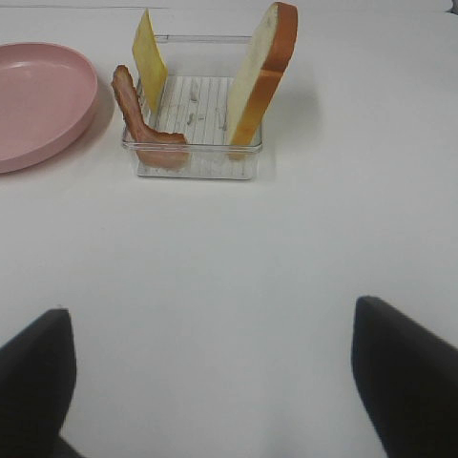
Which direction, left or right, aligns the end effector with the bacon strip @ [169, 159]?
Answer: left
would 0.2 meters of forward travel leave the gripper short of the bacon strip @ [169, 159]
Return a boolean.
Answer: True
